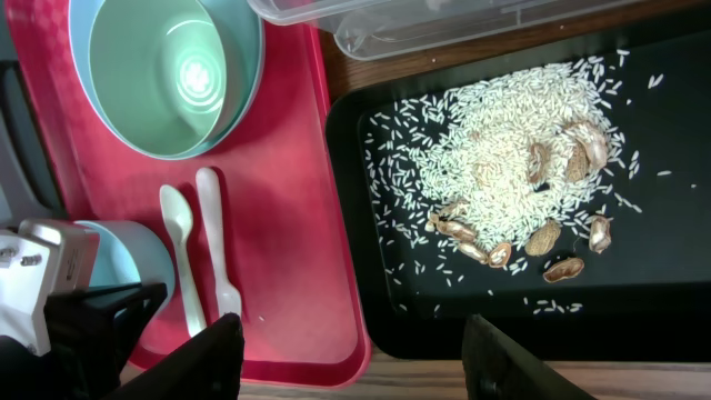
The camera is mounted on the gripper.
distance left right from fingers to the white spoon at (x=173, y=203)?
(A) left 0.161 m (B) right 0.161 m
Answer:
(A)
If the end effector travels 0.5 m straight along where it's pointed, does it stop short of the white spoon at (x=173, y=203)?
(A) No (B) Yes
Answer:
(A)
